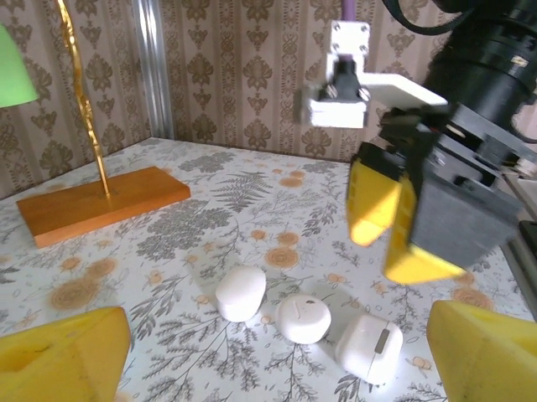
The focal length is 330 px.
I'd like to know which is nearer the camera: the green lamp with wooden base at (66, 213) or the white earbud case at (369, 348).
the white earbud case
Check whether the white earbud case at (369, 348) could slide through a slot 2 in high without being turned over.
yes
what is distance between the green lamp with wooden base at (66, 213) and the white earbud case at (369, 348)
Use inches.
approximately 16.0 in
